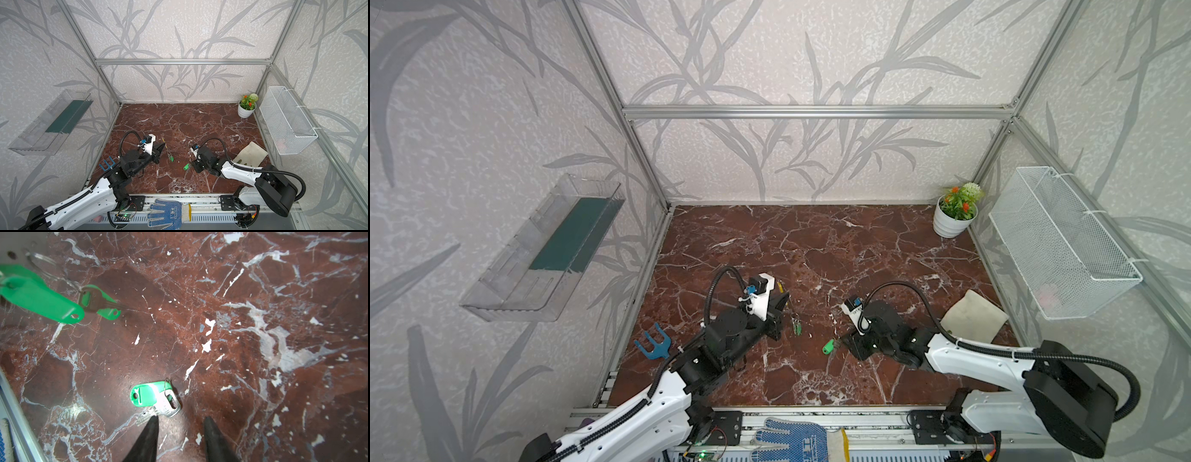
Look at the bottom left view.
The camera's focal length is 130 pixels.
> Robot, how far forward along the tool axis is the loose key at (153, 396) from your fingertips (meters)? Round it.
0.04
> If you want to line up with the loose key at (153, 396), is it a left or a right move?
left
